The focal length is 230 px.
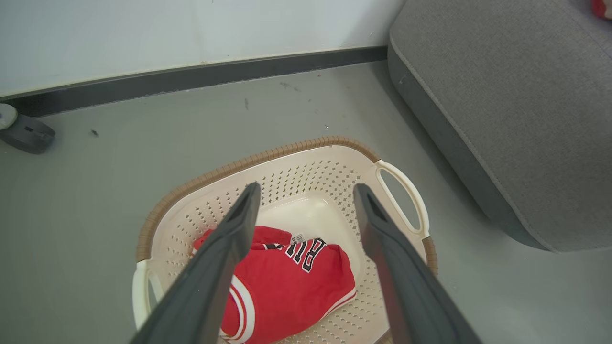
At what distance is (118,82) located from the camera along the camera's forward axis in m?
0.37

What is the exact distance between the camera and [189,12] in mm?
332

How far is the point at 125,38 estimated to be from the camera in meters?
0.32

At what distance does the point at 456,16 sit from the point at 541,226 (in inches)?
15.28

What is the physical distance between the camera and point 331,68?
1.891 ft

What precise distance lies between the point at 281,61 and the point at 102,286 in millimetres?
502

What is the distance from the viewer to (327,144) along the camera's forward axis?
0.31 m

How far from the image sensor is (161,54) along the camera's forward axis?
370 mm

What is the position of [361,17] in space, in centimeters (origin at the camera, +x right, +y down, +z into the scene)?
(11.6, -35.6, 48.6)

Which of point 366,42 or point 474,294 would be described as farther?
point 366,42

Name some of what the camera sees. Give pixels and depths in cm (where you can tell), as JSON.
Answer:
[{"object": "jersey", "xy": [296, 287], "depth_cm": 29.3}, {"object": "basket", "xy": [401, 191]}]

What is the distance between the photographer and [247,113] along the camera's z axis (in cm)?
46.4

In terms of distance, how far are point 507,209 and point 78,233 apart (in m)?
0.70

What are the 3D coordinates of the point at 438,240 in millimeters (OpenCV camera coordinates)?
(274, 122, 477)

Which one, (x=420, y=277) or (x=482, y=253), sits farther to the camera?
(x=482, y=253)

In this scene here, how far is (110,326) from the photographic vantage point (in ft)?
0.94

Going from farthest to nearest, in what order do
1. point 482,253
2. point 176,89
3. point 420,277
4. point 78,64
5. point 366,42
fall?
point 366,42 → point 482,253 → point 176,89 → point 78,64 → point 420,277

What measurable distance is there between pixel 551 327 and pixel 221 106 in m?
0.85
